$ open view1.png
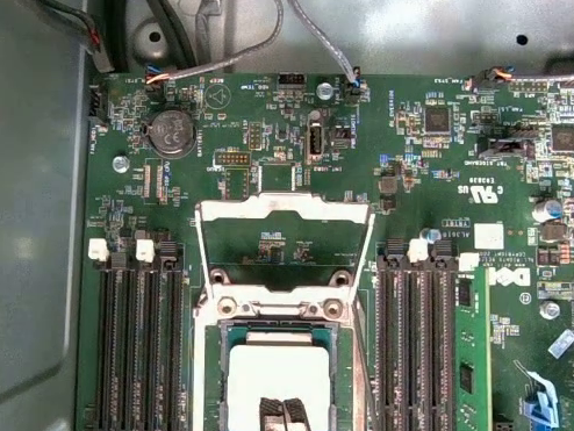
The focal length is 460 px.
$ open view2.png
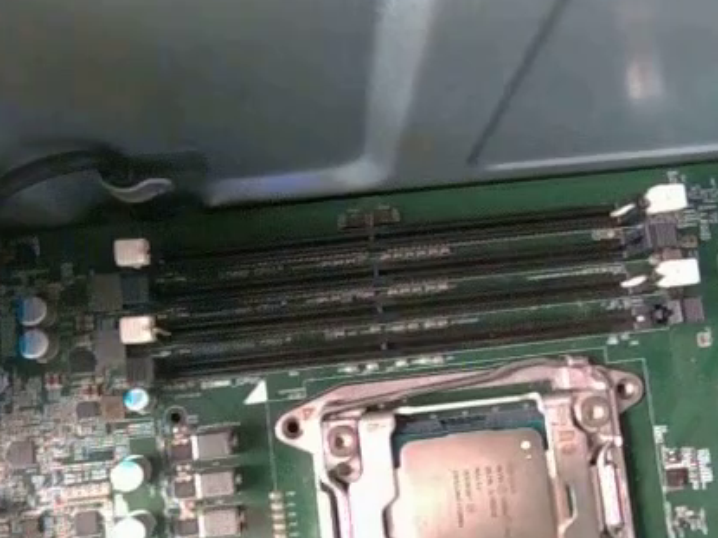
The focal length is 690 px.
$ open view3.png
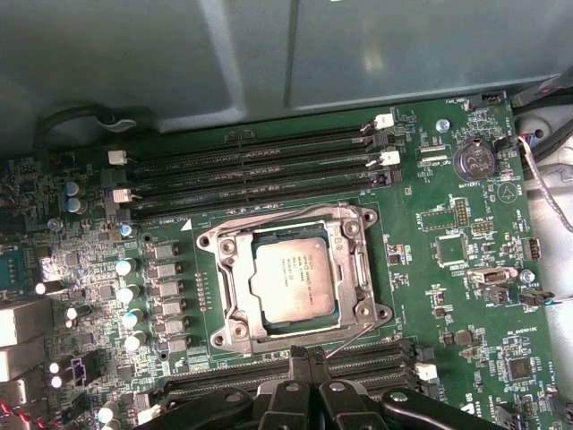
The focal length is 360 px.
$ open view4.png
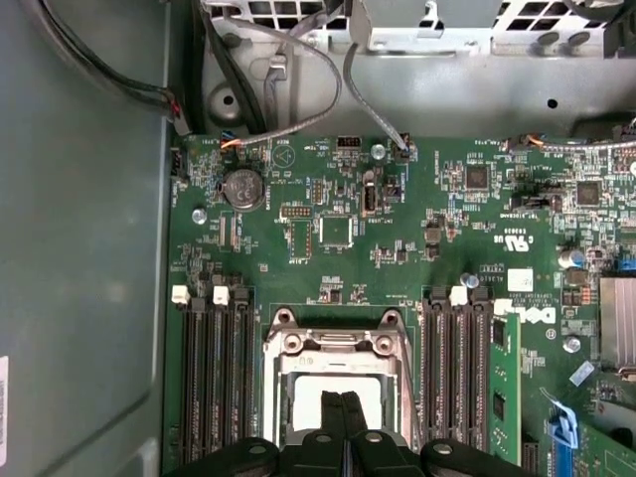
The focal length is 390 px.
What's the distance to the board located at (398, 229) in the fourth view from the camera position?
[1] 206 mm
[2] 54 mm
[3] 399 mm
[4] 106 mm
[1]
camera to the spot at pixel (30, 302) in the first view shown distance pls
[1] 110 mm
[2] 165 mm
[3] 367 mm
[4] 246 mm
[2]
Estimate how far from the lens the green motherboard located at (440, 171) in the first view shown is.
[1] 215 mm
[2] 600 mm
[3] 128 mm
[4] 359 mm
[1]
